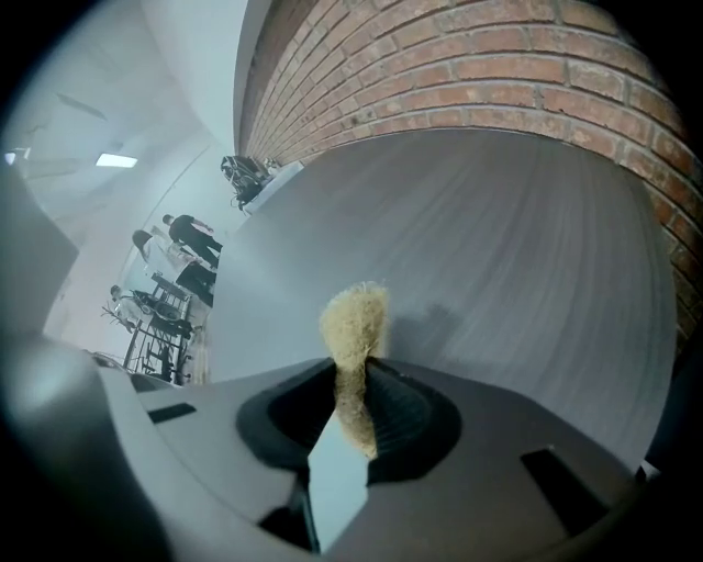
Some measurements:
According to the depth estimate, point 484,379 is 8.9 centimetres from the camera.
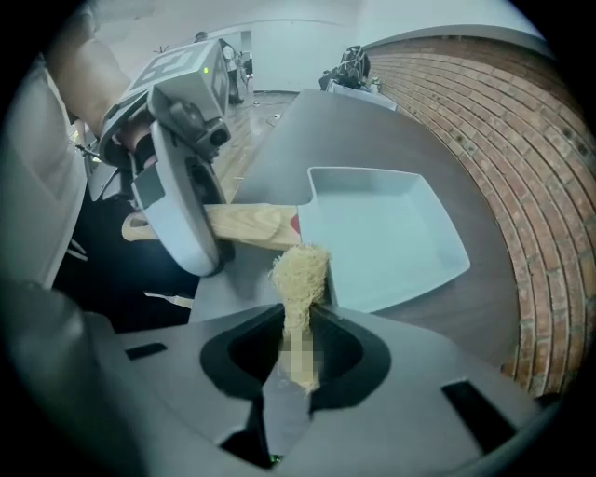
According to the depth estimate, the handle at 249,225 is 10.0 centimetres from the camera.
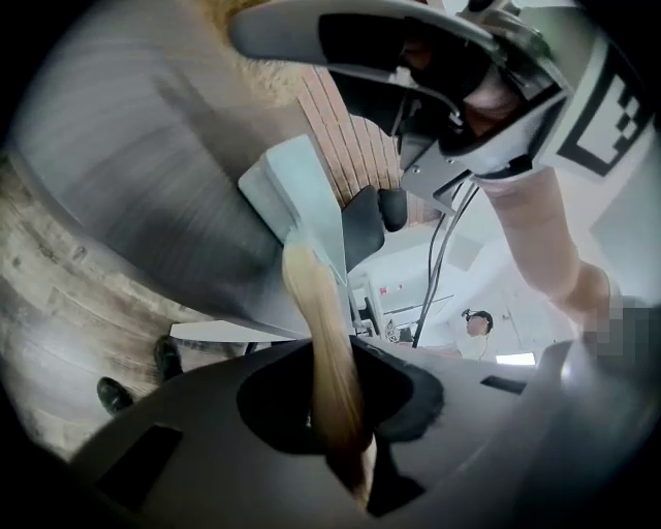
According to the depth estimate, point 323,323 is 8.8 centimetres from the camera.
